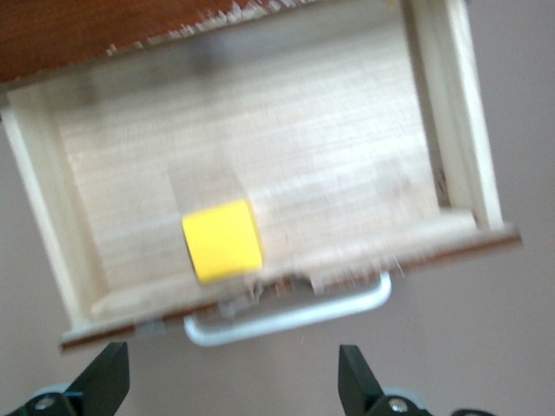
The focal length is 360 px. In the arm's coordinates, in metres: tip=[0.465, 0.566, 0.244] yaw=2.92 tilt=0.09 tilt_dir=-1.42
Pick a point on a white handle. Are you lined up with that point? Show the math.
White handle: pixel (327, 308)
Going straight down, the gripper lands at: (248, 306)
Gap right in the image ≈ 0.060 m
Gap up in the image ≈ -0.013 m
Image right, in the arm's axes = (cos(yaw), sin(yaw)) = (cos(2.92), sin(2.92)) = (-0.976, 0.220)
Image up, in the arm's axes = (-sin(yaw), cos(yaw)) = (-0.220, -0.976)
Move = gap right × image right + gap up × image up = 0.060 × (-0.976, 0.220) + (-0.013) × (-0.220, -0.976) = (-0.056, 0.026) m
Target = tip + move = (0.465, 0.566) + (-0.056, 0.026) = (0.409, 0.592) m
Length of the move = √((-0.056)² + 0.026²) = 0.062 m
Lined up (within 0.02 m)? 0.062 ≥ 0.02, so no
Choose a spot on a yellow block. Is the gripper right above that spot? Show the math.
Yellow block: pixel (222, 233)
Going straight down, the gripper lands at: (248, 306)
Gap right in the image ≈ -0.018 m
Gap up in the image ≈ 0.050 m
Image right, in the arm's axes = (cos(yaw), sin(yaw)) = (cos(2.92), sin(2.92)) = (-0.976, 0.220)
Image up, in the arm's axes = (-sin(yaw), cos(yaw)) = (-0.220, -0.976)
Move = gap right × image right + gap up × image up = -0.018 × (-0.976, 0.220) + 0.050 × (-0.220, -0.976) = (0.007, -0.053) m
Target = tip + move = (0.465, 0.566) + (0.007, -0.053) = (0.472, 0.513) m
Length of the move = √(0.007² + (-0.053)²) = 0.053 m
Lined up (within 0.02 m)? 0.053 ≥ 0.02, so no
